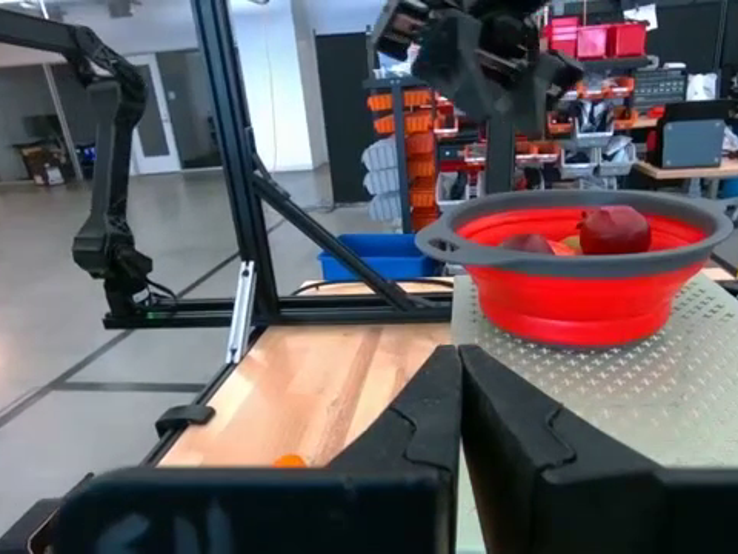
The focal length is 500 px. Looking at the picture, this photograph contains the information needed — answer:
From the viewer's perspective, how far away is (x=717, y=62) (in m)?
3.988

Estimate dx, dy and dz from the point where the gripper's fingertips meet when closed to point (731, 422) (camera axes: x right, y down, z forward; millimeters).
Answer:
(171, 57, 136)

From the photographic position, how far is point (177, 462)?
19.90 inches

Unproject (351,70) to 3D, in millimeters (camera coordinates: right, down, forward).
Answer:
(-143, -1778, 4279)

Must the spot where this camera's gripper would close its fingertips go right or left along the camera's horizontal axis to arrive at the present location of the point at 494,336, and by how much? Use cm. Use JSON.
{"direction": "right", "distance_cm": 7.3}

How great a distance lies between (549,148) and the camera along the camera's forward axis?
6.949 ft

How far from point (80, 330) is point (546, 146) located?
274.7 cm

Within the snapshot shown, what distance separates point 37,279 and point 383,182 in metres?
2.923

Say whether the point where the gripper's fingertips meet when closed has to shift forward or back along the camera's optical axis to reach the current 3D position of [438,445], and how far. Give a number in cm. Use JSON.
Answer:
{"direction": "back", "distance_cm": 4.6}

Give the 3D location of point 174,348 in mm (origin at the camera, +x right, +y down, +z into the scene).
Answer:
(-1001, 371, 2639)

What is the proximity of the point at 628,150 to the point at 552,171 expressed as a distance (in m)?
0.319

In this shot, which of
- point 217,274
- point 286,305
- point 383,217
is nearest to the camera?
point 286,305

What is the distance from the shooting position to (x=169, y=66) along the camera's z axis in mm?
5255

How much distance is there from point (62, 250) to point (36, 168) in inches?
57.46

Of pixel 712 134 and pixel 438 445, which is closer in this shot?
pixel 438 445

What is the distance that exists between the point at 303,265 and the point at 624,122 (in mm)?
2132

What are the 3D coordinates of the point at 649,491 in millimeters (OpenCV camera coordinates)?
(20, 15, 34)

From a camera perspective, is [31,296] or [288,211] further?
[31,296]

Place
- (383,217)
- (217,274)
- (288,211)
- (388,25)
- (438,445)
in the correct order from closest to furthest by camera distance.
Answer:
(438,445)
(388,25)
(288,211)
(383,217)
(217,274)

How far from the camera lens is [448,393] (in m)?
0.078

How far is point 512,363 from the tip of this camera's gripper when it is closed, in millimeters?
229

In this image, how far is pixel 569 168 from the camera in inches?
80.71

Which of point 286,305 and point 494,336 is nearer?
point 494,336

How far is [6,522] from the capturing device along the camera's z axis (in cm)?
160.3

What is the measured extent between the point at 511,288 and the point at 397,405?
254 mm

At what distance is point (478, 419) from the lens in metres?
0.081

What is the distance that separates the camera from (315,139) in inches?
209.96
